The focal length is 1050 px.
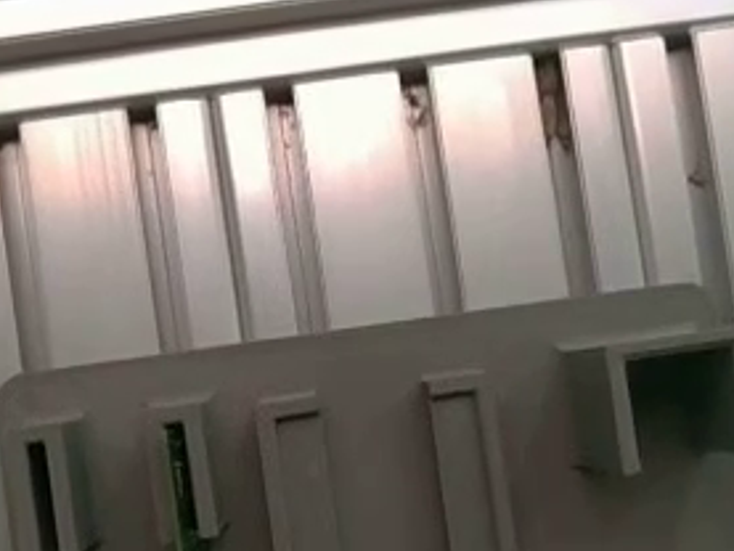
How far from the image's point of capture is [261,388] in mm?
290

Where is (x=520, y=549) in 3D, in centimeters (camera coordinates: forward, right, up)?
(29.1, 4.3, -7.7)

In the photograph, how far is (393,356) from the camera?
294 millimetres

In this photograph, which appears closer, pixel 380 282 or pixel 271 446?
pixel 271 446

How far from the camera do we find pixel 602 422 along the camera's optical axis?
10.64 inches

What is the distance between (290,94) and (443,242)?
0.063 metres

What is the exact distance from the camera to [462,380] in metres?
0.284

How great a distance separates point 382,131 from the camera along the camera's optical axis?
31.0 centimetres

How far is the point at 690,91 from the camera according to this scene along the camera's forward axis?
1.058 feet

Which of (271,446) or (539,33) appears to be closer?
(271,446)

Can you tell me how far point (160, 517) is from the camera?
0.267 meters

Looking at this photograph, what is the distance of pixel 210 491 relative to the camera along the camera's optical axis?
0.266 metres

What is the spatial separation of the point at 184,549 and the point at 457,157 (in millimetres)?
136

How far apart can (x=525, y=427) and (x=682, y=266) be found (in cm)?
6.8

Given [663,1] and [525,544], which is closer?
[525,544]

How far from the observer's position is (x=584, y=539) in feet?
0.962

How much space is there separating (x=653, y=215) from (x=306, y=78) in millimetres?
109

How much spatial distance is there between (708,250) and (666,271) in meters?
0.016

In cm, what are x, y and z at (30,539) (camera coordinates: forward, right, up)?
(26.2, -8.6, -6.8)

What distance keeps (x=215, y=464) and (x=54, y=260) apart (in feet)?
0.248

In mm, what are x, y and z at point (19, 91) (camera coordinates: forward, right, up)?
(303, -100, 53)
